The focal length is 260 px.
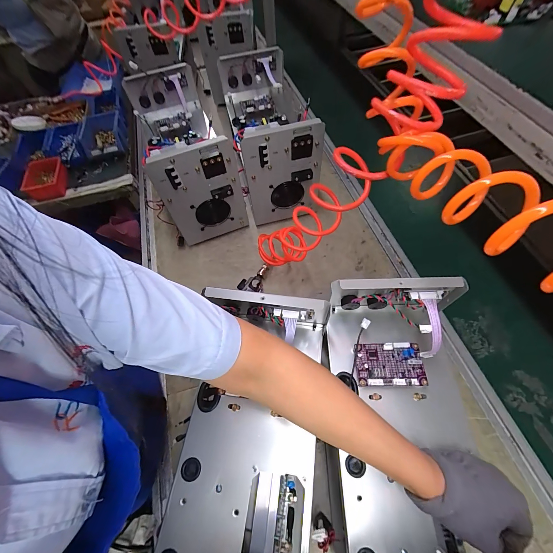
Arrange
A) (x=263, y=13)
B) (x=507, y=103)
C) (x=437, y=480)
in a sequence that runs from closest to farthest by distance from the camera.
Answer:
(x=437, y=480) → (x=507, y=103) → (x=263, y=13)

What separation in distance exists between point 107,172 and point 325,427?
1.039 metres

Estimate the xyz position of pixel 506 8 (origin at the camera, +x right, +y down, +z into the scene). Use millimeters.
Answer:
(365, -425, 416)

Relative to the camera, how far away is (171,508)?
32.9cm

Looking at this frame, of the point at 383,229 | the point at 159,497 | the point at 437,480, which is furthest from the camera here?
the point at 383,229

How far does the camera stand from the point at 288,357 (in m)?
0.266

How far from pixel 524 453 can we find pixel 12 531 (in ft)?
2.360

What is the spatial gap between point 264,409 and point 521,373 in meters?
0.551

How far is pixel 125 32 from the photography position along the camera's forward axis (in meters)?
0.855

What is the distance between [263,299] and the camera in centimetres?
34.9

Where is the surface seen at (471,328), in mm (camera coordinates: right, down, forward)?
(441, 118, 593)

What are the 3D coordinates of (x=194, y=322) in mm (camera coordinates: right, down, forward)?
(-71, 40, 227)

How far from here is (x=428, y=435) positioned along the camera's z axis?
0.363 metres

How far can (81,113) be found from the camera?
39.52 inches

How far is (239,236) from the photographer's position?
766 millimetres

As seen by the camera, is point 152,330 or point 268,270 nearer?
point 152,330

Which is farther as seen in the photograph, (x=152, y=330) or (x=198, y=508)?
(x=198, y=508)

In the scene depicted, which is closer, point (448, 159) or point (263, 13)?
point (448, 159)

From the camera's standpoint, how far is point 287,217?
0.748 meters

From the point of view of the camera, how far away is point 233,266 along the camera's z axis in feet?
2.368

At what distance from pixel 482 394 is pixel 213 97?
4.418 feet

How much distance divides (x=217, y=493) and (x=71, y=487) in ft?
0.664

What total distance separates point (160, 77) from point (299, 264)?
610 millimetres
